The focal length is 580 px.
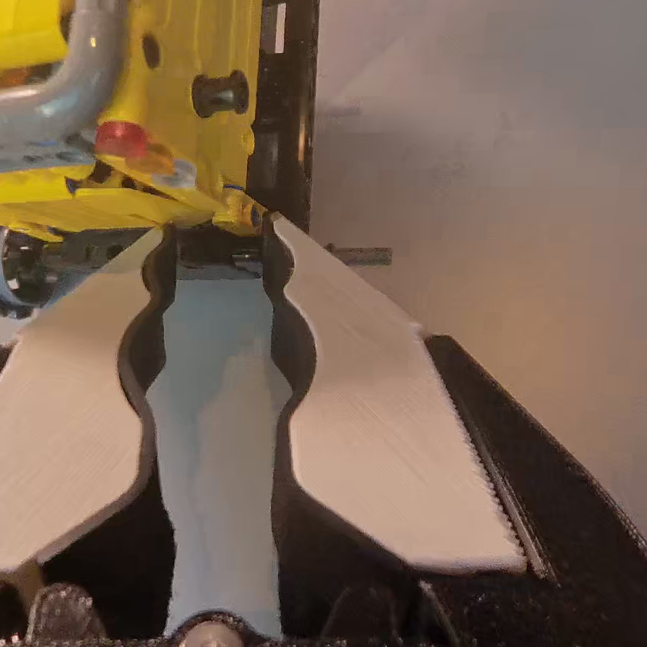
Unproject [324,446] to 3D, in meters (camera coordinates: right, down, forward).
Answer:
(-0.001, 0.016, 0.080)

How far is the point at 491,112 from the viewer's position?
201 millimetres

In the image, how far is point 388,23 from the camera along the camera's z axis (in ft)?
0.703

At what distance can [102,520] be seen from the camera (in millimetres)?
66

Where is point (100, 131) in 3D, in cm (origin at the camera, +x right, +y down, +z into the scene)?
(-3.3, -2.8, 7.9)

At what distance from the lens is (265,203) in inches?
6.10

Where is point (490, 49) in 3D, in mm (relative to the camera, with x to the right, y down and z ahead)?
(54, -95, 207)

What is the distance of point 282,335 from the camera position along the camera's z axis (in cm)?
10.9

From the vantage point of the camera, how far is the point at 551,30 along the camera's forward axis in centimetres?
20.6

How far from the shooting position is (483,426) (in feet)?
0.284

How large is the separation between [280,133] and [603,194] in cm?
10.0

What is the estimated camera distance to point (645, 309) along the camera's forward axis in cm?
18.0

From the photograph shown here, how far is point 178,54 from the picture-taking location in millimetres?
93
